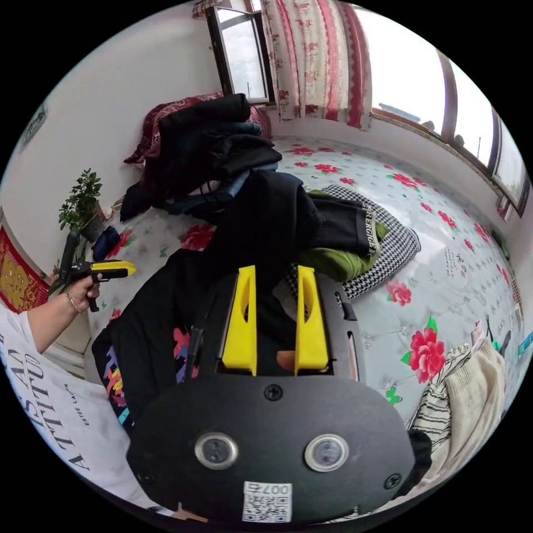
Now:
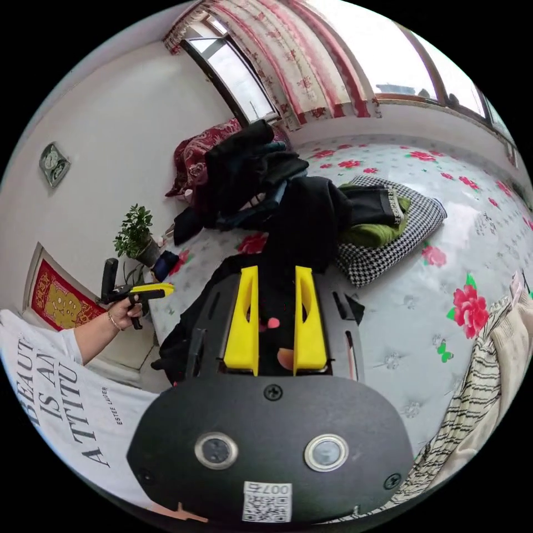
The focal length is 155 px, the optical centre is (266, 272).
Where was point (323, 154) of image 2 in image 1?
[301, 151]
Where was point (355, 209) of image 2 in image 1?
[323, 226]
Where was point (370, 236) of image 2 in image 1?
[335, 267]
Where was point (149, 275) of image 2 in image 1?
[90, 252]
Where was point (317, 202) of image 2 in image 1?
[277, 208]
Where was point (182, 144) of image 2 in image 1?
[157, 108]
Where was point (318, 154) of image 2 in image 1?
[296, 150]
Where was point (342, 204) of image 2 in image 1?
[310, 217]
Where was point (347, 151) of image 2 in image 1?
[328, 155]
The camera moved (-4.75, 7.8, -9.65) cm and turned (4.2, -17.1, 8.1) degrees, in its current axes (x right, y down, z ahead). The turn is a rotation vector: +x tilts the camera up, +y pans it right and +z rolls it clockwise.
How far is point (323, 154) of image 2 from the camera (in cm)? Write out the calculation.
In image 1: (301, 151)
Lens distortion: too large to triangulate
Depth by eye ≈ 129.2 cm
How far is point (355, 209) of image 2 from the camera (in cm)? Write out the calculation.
In image 1: (323, 226)
Lens distortion: too large to triangulate
Depth by eye ≈ 42.1 cm
